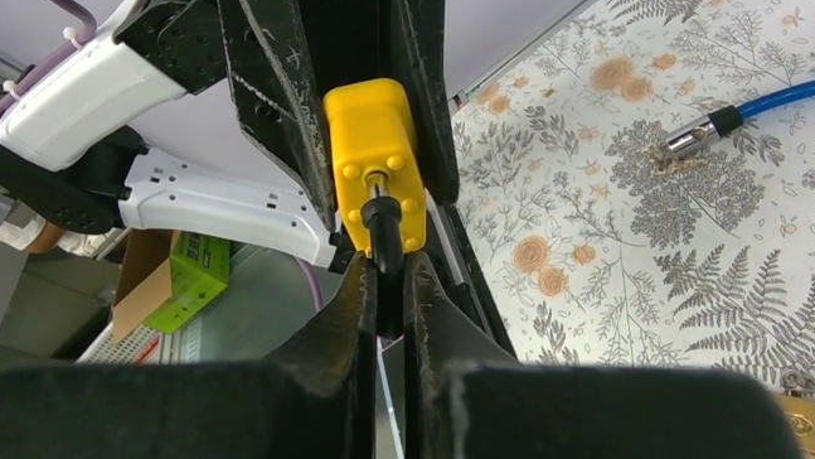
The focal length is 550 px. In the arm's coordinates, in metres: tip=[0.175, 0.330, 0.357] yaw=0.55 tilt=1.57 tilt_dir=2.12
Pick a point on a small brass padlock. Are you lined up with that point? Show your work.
Small brass padlock: pixel (808, 410)
Where the gripper would land if lowered vertically: (392, 259)
Error right in the picture ≈ 0.059 m
Error up in the picture ≈ 0.032 m (as if seen from straight overhead; perspective puts the point's pixel below the landing spot)
Picture right, in the arm's axes = (cos(yaw), sin(yaw)) = (cos(0.55), sin(0.55)) = (0.853, 0.523)
Picture up, in the arm's axes = (-sin(yaw), cos(yaw)) = (-0.523, 0.853)
Move = error right × picture right + error up × picture up = 0.059 × (0.853, 0.523) + 0.032 × (-0.523, 0.853) = (0.034, 0.058) m
Target = tip + move = (0.175, 0.330) + (0.034, 0.058) = (0.209, 0.388) m
Distance to move = √(0.034² + 0.058²) = 0.067 m
Lined up (within 0.02 m)? 0.067 ≥ 0.02, so no
